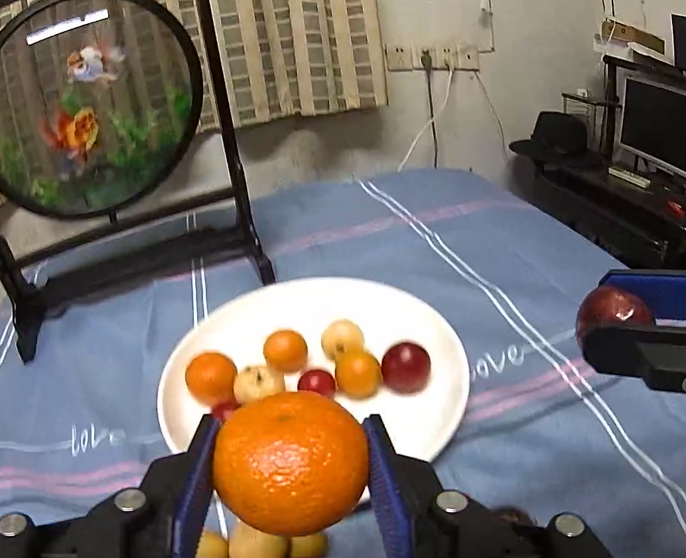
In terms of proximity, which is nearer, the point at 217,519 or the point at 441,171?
the point at 217,519

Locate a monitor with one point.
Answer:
(671, 123)

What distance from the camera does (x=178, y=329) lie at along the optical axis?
0.424 meters

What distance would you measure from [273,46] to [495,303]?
0.892 meters

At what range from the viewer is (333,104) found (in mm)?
974

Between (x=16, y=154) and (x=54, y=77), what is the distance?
0.345 ft

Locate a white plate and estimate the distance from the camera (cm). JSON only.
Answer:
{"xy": [442, 363], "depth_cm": 33.2}

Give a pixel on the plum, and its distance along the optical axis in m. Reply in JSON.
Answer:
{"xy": [610, 312], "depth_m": 0.110}

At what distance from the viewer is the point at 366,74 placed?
985 millimetres

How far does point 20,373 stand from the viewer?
14.39 inches

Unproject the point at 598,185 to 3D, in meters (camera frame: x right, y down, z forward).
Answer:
(0.718, -0.275, 0.958)

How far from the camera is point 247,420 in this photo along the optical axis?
0.099m

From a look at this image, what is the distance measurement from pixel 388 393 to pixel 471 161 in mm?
1187

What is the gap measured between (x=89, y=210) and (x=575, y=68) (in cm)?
168.1

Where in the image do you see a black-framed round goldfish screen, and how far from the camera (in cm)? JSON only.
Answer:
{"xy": [84, 103], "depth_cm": 37.7}

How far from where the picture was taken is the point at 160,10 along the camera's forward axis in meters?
0.364

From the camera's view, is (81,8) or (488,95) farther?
(488,95)

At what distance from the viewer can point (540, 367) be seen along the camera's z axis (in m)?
0.334

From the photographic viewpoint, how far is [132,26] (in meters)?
0.359

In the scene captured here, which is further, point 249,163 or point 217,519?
point 249,163

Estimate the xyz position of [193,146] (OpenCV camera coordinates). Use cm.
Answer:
(-40.5, -37.9, 104.4)
